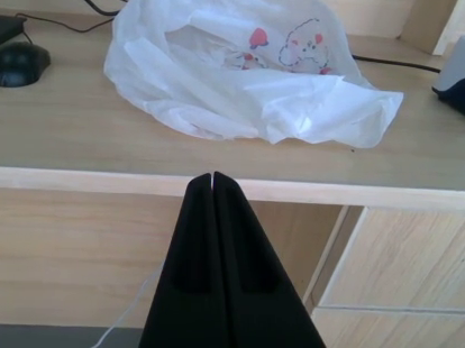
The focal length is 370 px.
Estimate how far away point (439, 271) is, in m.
0.33
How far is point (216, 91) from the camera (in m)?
0.28
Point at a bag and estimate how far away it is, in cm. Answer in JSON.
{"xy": [260, 42], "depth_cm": 47.0}
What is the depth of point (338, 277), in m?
0.32
